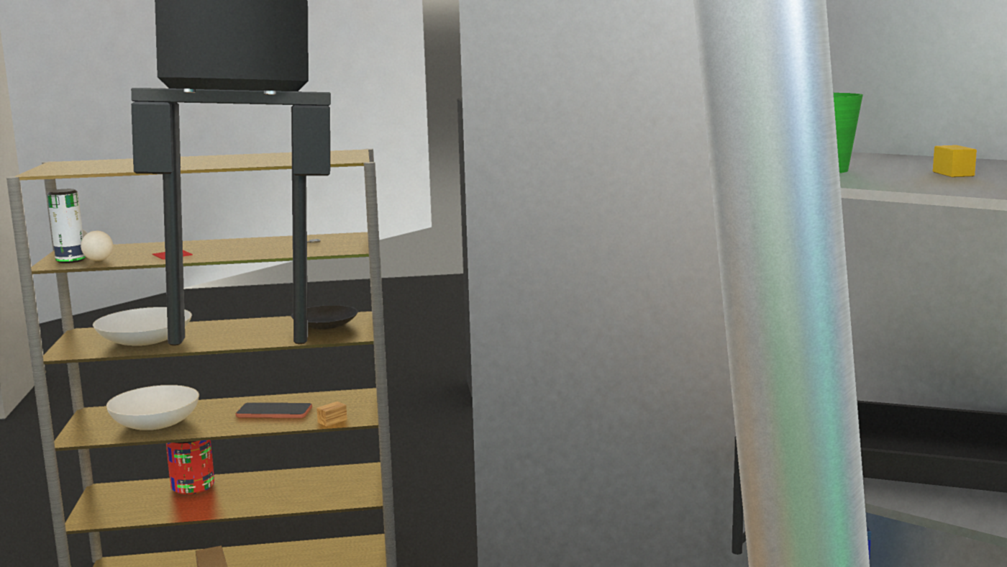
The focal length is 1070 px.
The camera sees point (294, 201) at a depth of 48.8 centimetres.
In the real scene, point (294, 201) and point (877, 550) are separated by 111.3 centimetres, point to point.
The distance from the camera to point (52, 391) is 343.2 centimetres.
